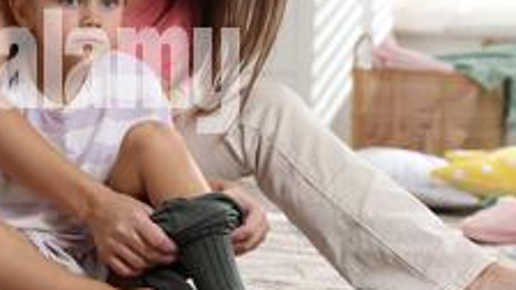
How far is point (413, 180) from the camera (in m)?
2.928
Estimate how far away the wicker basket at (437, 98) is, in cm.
335.7
